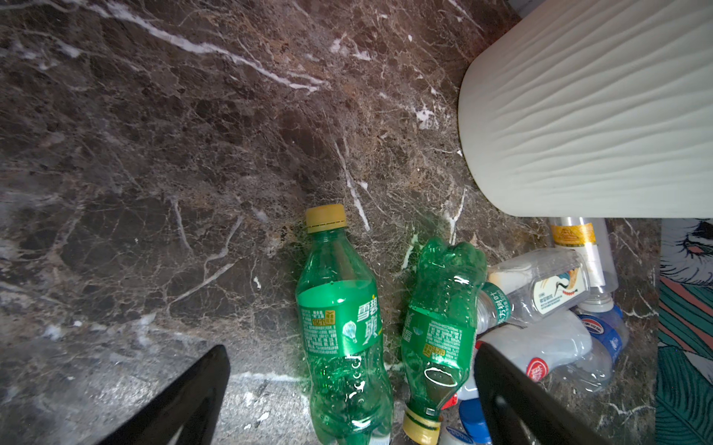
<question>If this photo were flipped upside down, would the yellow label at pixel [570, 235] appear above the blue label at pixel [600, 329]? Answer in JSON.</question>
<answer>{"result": "no"}</answer>
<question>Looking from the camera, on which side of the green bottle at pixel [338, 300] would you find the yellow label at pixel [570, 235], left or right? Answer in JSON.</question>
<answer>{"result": "right"}</answer>
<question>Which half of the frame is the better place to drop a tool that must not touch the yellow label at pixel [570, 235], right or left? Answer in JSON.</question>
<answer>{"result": "left"}</answer>
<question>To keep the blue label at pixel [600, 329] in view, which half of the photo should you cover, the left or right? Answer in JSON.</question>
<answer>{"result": "left"}</answer>
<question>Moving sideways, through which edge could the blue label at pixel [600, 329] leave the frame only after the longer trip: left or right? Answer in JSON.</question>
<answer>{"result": "left"}</answer>
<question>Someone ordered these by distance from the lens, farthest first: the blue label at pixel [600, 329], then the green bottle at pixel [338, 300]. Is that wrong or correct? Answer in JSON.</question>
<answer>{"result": "correct"}</answer>
